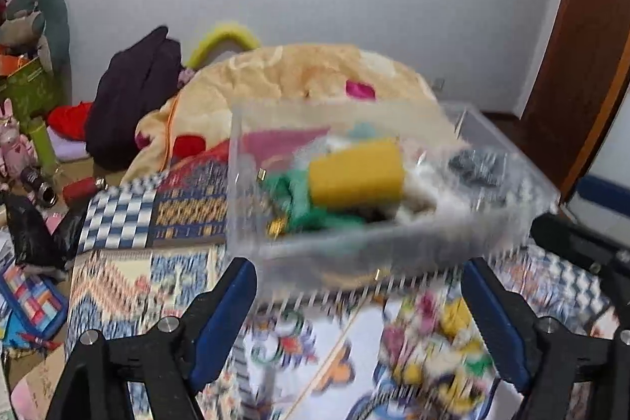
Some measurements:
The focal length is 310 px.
Width across the yellow sponge, please. In m, please.
0.039 m
Tell me how long the yellow sponge is, end to end. In m, please.
0.061 m
how far the yellow sponge located at (365,174) from the fluffy yellow blanket located at (313,72)
In m, please.
0.628 m
